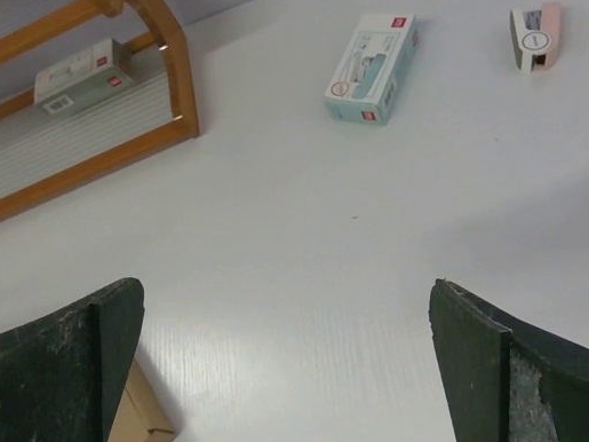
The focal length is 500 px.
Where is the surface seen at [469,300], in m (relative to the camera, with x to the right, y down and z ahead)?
(0.042, 0.019, 0.118)

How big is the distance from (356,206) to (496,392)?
1.133 feet

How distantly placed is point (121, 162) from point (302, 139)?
0.673 ft

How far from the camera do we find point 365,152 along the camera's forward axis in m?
0.461

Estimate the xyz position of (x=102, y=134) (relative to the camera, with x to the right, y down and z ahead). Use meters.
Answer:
(-0.228, -0.102, 0.593)

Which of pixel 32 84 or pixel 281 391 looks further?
pixel 32 84

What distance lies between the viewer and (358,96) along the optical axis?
17.87 inches

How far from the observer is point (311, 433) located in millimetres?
363

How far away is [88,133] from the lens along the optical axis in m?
0.604

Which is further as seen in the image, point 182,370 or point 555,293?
point 182,370

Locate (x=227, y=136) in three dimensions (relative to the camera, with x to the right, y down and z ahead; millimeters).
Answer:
(-71, -89, 530)

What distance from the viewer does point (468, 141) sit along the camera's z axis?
0.431m

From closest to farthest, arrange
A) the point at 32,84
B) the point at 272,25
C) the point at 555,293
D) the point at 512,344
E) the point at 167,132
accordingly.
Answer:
the point at 512,344, the point at 555,293, the point at 167,132, the point at 272,25, the point at 32,84

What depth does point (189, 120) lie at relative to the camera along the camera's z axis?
52.7 centimetres

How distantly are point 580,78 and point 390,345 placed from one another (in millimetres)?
282

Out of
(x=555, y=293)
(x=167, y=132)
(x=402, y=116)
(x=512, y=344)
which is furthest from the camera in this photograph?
(x=167, y=132)

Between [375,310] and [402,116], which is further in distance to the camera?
[402,116]

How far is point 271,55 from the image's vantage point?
56.6cm

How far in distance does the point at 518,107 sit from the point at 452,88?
63 mm

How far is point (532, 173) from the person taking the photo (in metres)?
0.398

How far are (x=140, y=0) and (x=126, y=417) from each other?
0.391 metres

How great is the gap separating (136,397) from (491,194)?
328 millimetres

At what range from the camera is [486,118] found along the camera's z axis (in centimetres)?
43.5
